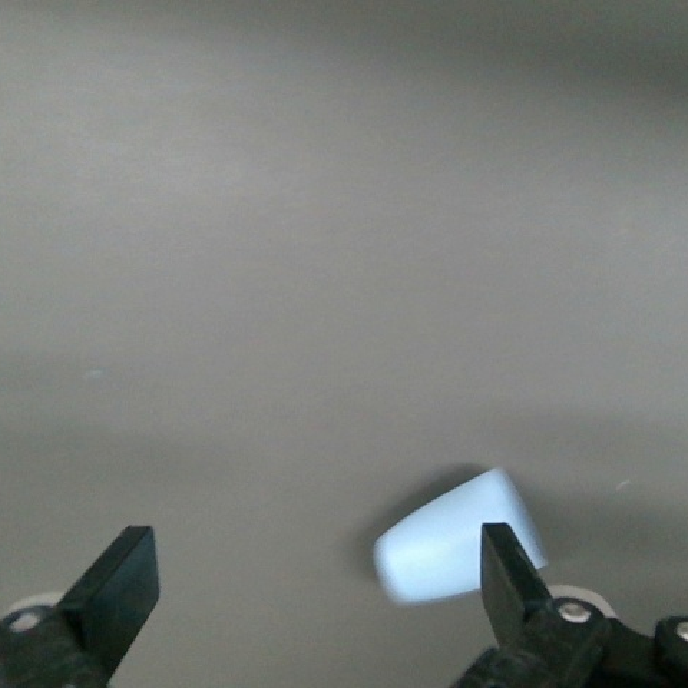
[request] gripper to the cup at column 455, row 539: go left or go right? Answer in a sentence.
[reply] From the hand's current position, the cup at column 455, row 539 is to the right.
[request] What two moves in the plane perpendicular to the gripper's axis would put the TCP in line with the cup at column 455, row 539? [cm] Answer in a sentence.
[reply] To center the cup at column 455, row 539 on the tool axis, the gripper moves 8.6 cm right and 10.5 cm down.
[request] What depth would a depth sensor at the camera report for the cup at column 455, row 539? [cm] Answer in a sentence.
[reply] The photo places the cup at column 455, row 539 at a depth of 42.3 cm.
